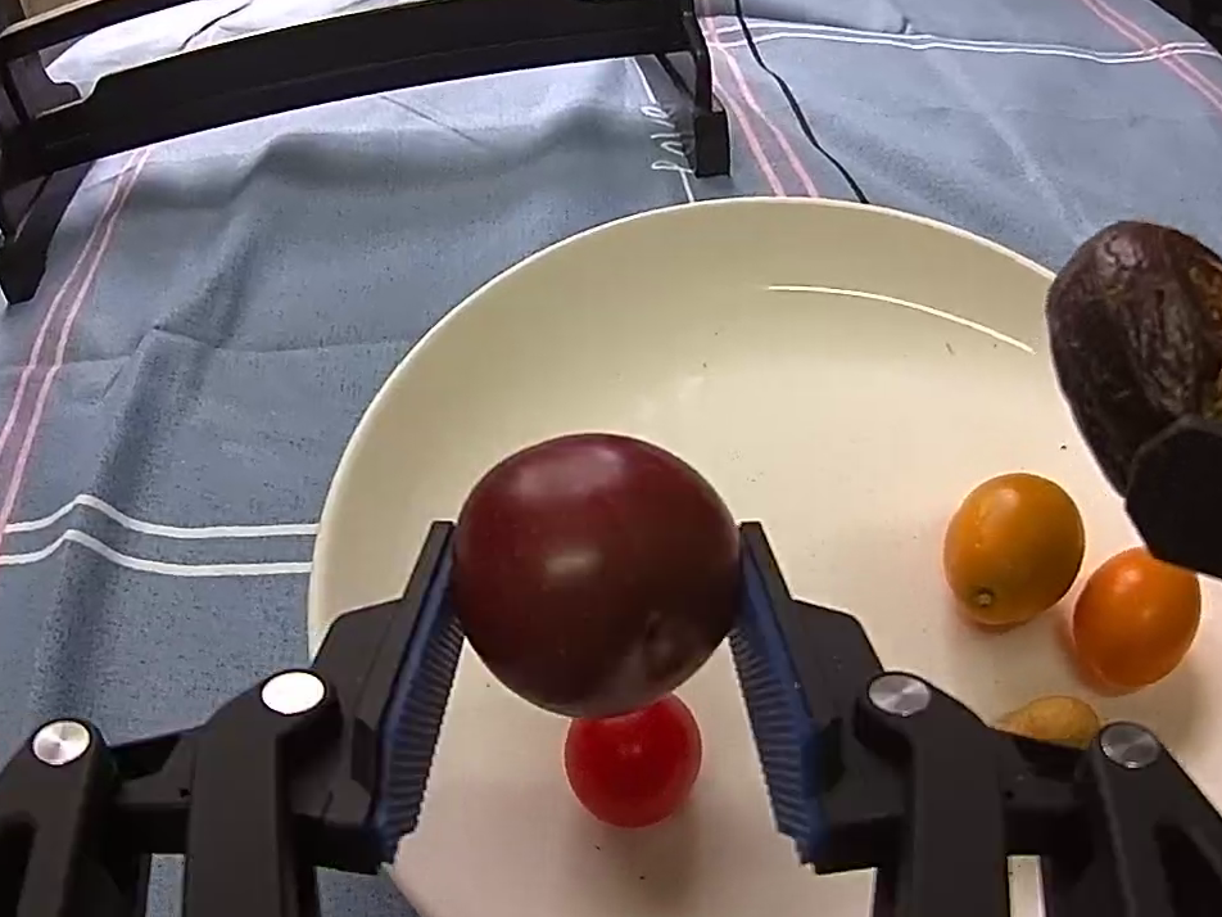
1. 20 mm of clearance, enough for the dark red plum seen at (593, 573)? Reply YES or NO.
NO
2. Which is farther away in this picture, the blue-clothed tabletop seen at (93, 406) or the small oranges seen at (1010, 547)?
the blue-clothed tabletop
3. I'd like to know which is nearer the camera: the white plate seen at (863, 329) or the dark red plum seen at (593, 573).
the dark red plum
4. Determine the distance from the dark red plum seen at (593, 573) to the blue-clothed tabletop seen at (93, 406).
0.242 m
